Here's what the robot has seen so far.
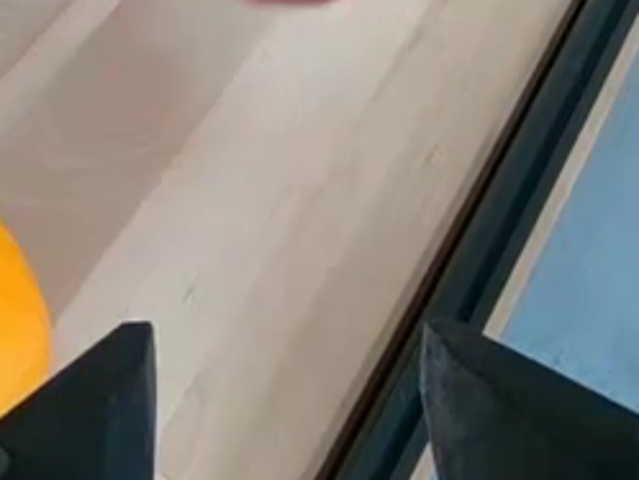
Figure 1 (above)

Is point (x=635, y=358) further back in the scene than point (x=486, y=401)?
Yes.
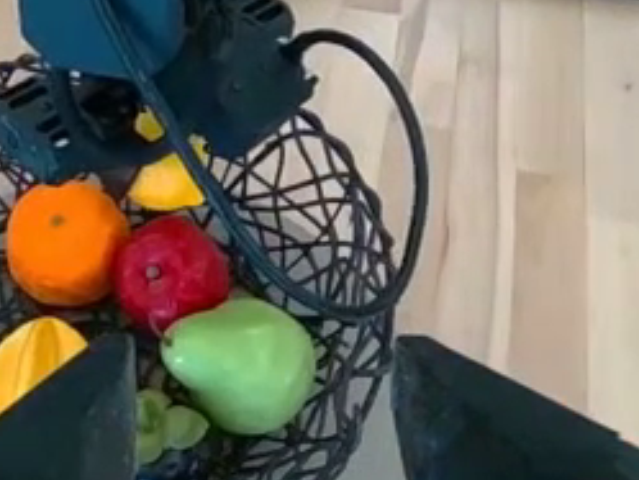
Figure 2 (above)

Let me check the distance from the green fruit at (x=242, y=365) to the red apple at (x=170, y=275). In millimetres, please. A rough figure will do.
74 mm.
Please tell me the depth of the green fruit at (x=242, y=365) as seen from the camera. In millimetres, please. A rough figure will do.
428 mm.
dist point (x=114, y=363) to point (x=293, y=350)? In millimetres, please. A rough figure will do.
354 mm.
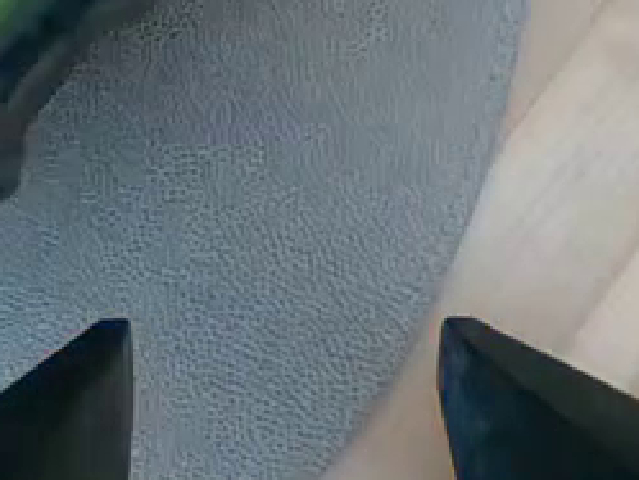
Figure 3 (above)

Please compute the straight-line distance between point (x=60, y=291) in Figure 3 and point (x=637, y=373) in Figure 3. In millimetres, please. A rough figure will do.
117 mm.
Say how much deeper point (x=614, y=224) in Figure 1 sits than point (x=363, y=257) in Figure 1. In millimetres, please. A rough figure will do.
1112 mm.
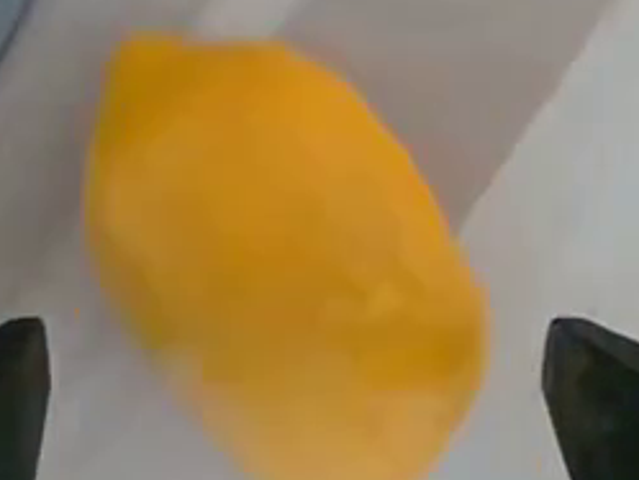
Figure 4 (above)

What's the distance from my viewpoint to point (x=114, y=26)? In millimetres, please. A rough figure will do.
140 mm.
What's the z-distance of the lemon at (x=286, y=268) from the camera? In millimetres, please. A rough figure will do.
110 mm.
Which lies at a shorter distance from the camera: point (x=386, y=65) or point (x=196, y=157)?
Point (x=196, y=157).
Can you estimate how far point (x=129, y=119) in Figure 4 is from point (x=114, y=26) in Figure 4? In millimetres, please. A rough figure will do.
37 mm.
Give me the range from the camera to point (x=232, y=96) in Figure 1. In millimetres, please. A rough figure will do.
298 mm.
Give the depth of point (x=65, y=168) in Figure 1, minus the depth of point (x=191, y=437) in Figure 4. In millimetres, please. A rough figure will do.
110 mm.
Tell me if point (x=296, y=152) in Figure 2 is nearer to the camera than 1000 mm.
Yes.
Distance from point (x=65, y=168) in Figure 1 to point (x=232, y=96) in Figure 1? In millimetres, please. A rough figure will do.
68 mm.
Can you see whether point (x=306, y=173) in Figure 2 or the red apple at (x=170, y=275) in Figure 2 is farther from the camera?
Point (x=306, y=173) in Figure 2.
